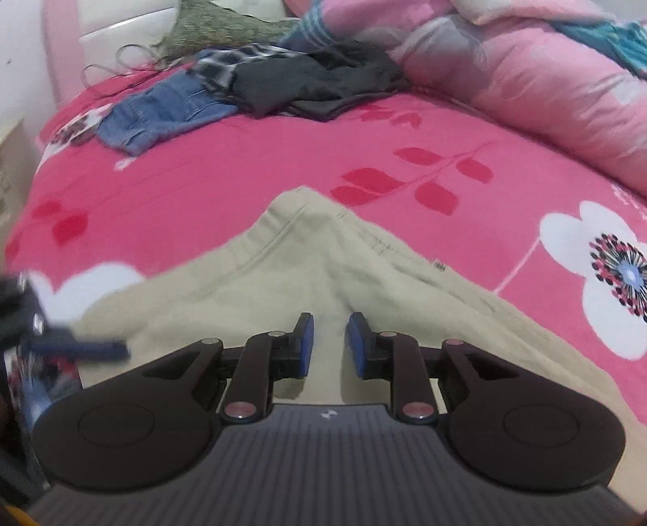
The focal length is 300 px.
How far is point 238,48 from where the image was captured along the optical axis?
1.522ft

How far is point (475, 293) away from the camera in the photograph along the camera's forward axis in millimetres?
154

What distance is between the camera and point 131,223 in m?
0.234

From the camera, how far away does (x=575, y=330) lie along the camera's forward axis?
173 millimetres

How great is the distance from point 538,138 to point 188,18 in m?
0.956

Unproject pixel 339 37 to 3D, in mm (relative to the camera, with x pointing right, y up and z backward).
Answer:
(22, 460, -532)

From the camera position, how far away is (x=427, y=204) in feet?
0.909

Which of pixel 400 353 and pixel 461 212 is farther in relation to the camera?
pixel 461 212

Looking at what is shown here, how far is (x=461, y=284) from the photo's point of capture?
156mm

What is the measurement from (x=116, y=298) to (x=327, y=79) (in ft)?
1.479

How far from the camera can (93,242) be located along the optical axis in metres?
0.212

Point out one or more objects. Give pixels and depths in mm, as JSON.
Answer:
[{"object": "trousers", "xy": [283, 251], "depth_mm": 158}]

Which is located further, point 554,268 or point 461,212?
point 461,212

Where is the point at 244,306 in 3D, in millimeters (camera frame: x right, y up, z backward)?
(-41, -26, -141)

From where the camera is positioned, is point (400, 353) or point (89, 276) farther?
point (89, 276)

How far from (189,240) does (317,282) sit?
5.14 inches

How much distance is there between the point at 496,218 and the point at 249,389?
28.1 cm

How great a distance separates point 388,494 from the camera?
1.37 inches
